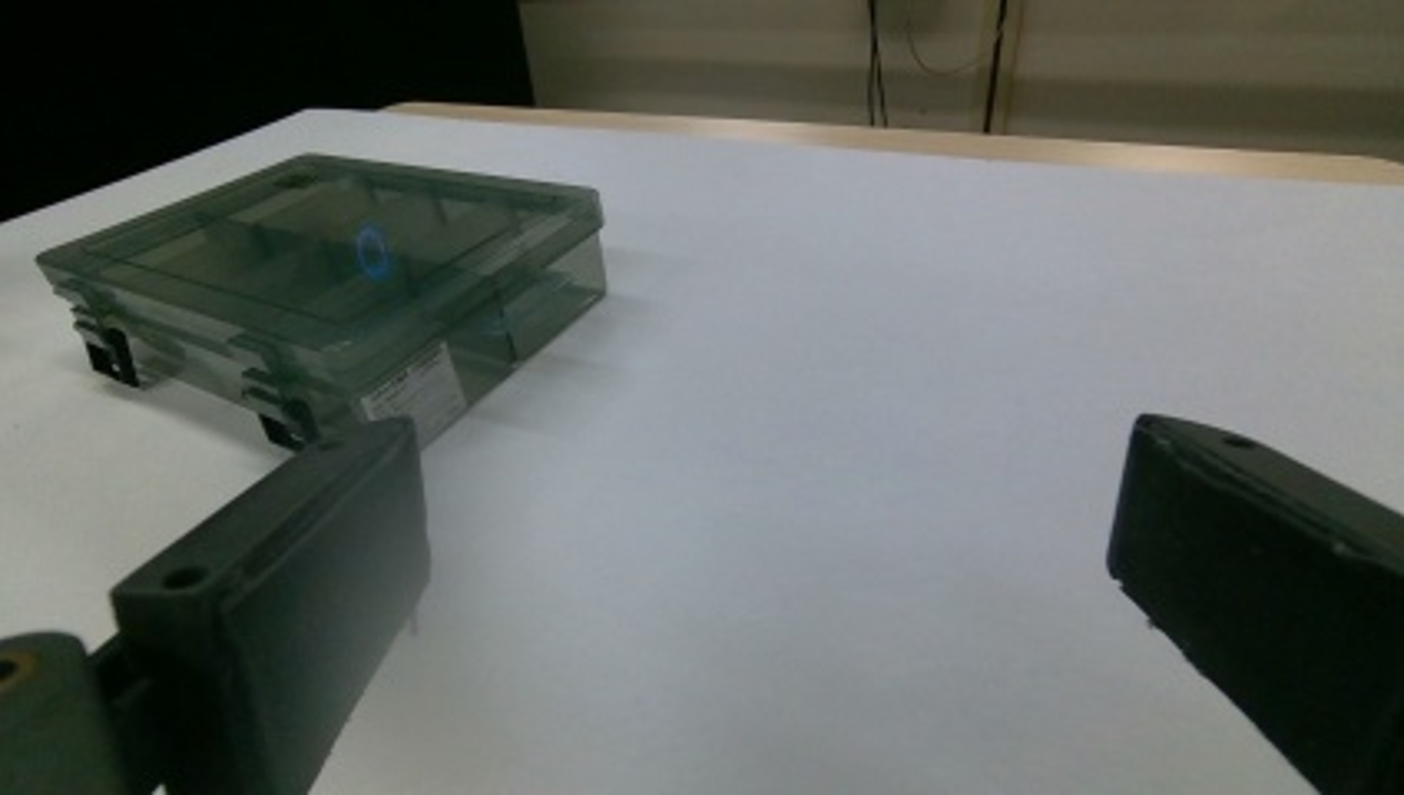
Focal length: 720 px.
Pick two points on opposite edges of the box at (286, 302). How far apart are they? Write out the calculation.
Actual size ≈ 20.4 cm
Edge pixels: (75, 308), (602, 295)
Size in pixels = √((602 − 75)² + (308 − 295)²) = 527 px
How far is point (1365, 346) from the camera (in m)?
0.237
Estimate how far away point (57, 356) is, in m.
0.320
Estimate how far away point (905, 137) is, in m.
0.501
